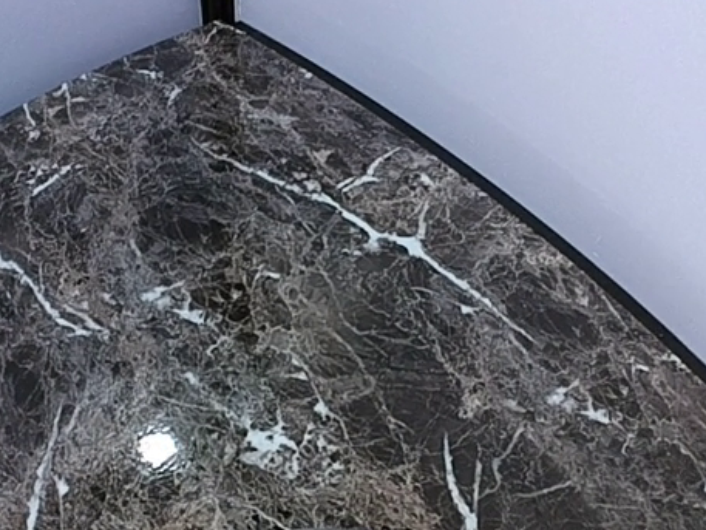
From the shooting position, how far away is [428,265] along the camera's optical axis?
1.122 ft

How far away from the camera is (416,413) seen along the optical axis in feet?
0.912

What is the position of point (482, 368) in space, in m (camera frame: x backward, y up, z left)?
(-0.299, -0.060, -0.076)

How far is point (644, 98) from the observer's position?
0.290 m

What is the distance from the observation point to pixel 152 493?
23.3cm

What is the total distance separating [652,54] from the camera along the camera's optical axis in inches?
10.70

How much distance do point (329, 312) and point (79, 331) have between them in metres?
0.151

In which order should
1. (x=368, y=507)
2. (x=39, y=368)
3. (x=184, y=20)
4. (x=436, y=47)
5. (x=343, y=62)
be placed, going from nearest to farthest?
(x=368, y=507)
(x=39, y=368)
(x=436, y=47)
(x=343, y=62)
(x=184, y=20)

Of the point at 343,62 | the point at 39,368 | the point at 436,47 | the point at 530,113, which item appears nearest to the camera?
the point at 39,368

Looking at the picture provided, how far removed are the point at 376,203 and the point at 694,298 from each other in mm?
240

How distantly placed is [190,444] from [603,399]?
0.242 m

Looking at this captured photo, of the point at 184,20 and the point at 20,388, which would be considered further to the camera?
the point at 184,20

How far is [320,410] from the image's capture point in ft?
0.896

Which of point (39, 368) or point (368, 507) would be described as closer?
point (368, 507)

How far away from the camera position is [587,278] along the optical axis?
35.3 cm

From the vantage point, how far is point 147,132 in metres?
0.400

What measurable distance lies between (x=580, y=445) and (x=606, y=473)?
2.4cm

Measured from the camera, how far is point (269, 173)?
0.380 metres

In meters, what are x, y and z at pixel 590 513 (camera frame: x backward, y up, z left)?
(-0.249, -0.134, -0.133)

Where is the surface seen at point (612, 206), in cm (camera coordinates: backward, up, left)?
(-34.9, 4.4, -18.6)

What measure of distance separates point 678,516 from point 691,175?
0.210 m

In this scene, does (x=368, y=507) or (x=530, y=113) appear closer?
(x=368, y=507)

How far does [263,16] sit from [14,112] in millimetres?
280
